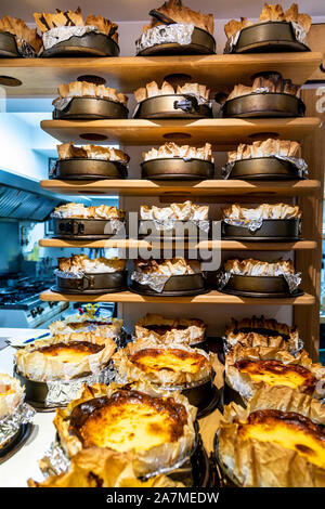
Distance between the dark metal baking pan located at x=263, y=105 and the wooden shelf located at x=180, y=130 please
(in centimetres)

26.0

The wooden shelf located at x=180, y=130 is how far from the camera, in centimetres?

132.4

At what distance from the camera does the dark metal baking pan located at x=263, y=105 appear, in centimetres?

124.4

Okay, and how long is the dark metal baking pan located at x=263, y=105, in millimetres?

242

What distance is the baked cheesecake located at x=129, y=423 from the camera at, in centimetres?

91.0

